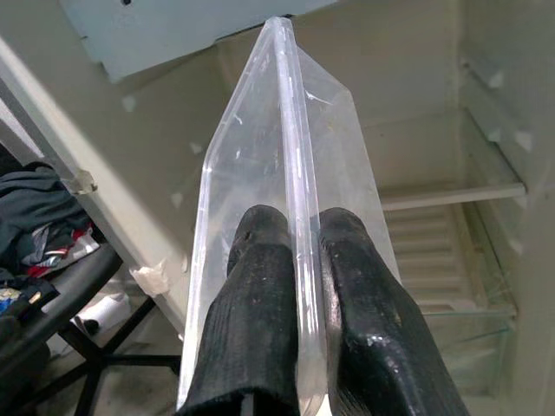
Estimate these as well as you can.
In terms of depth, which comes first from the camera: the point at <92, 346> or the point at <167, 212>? the point at <167, 212>
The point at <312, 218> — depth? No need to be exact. approx. 82 mm
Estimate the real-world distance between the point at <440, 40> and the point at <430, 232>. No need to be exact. approx. 274 mm
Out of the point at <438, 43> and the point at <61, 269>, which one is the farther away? the point at <61, 269>
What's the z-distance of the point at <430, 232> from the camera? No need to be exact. approx. 522 mm
